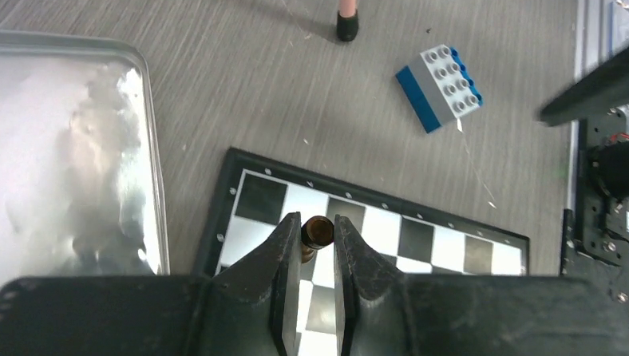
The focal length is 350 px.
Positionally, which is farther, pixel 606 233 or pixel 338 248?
pixel 606 233

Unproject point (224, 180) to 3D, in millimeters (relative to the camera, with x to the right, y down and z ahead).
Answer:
(-61, 2, 234)

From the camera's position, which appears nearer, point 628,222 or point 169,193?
point 169,193

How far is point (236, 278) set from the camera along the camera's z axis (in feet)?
0.264

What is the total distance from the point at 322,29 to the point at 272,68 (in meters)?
0.066

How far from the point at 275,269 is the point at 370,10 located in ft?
1.032

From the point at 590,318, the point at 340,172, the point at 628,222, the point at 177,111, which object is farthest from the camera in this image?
the point at 628,222

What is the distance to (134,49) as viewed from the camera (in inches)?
9.48

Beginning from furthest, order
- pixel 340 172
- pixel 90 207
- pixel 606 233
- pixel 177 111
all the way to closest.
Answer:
pixel 606 233, pixel 340 172, pixel 177 111, pixel 90 207

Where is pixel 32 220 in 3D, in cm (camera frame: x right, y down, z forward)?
(-16.6, 2.5, 20.4)

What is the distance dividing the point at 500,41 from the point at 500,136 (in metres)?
0.120

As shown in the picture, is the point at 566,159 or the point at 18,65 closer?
the point at 18,65

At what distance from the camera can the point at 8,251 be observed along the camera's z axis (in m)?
0.197

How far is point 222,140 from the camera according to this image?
25.6 centimetres

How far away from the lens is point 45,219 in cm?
20.7

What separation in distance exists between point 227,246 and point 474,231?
209mm

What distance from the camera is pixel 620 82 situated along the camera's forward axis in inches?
4.06

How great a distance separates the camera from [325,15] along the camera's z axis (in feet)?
1.028

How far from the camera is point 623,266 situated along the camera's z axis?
36.8 centimetres

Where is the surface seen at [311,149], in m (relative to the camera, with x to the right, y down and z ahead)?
(-0.002, -0.023, 0.278)

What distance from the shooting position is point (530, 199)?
351 mm

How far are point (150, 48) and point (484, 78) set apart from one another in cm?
32.3

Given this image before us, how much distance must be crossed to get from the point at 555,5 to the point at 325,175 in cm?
42.0
